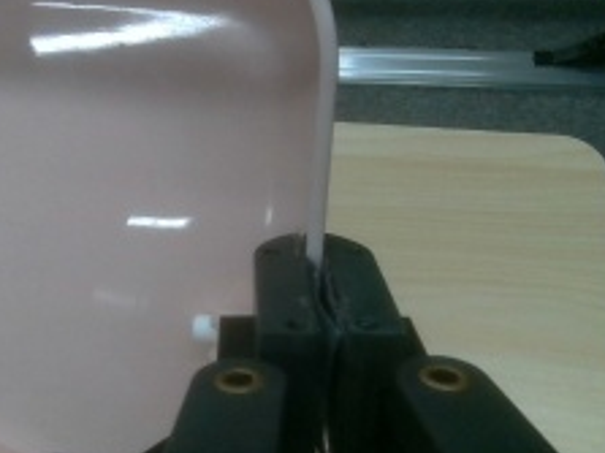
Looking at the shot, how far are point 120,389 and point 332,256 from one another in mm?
94

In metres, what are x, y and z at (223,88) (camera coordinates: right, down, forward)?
(-0.021, -0.035, 0.152)

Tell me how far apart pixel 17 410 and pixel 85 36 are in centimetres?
11.0

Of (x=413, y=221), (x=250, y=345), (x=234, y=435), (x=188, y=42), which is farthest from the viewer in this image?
(x=413, y=221)

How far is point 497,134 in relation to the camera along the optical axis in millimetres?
349

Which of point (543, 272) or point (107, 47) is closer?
point (107, 47)

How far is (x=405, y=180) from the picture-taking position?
0.338 meters

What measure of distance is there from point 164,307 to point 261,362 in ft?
0.296

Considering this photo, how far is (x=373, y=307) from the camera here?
84 mm

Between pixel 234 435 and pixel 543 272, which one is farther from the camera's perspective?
pixel 543 272

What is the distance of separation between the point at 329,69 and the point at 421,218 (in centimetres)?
23.5

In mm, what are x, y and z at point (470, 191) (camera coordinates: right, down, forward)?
(91, -19, 333)

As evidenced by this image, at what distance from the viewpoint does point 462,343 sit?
0.293 metres

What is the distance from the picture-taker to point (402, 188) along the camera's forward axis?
1.102ft

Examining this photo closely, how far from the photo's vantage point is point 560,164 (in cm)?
33.8

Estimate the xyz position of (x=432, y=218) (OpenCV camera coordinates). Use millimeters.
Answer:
(69, -4, 326)

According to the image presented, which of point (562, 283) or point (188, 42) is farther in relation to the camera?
point (562, 283)

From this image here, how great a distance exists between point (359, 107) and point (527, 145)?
0.794m

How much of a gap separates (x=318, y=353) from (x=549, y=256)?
0.869ft

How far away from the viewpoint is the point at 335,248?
10.7 centimetres

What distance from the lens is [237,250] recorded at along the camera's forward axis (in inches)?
6.15

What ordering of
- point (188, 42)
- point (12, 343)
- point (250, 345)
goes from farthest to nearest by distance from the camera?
point (12, 343), point (188, 42), point (250, 345)

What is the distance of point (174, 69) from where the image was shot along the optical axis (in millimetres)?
154
